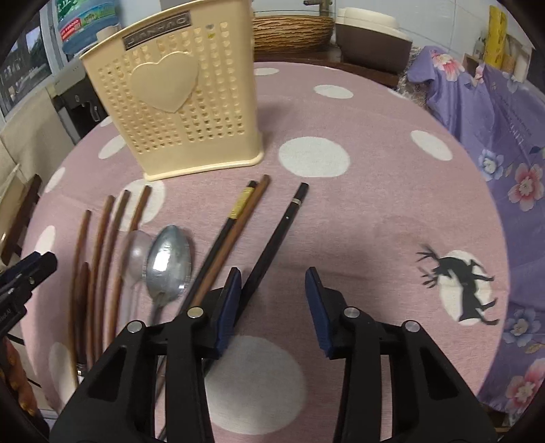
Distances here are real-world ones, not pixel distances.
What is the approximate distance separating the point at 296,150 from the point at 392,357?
0.196m

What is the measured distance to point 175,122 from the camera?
14.9cm

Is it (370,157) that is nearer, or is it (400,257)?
(400,257)

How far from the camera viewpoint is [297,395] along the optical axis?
0.090 meters

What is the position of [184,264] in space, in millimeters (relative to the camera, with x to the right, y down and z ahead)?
(-61, 31, 134)

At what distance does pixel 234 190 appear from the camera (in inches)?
7.08

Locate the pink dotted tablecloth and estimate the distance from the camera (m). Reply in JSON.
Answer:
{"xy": [374, 211], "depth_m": 0.160}

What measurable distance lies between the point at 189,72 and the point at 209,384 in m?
0.208

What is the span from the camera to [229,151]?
7.27 inches

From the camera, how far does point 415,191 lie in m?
0.172

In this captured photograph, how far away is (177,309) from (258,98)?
12.19 inches

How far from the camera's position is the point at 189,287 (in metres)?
0.133

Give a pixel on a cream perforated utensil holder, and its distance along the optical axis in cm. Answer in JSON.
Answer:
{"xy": [177, 91], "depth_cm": 12.5}

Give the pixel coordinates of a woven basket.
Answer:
(292, 30)

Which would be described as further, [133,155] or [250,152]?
[133,155]

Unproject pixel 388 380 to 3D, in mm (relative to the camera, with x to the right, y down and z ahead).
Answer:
(73, 101, 88)

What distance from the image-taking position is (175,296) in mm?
127

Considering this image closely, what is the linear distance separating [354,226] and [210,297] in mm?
116

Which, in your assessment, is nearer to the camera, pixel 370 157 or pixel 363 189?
pixel 363 189

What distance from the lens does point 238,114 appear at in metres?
0.153
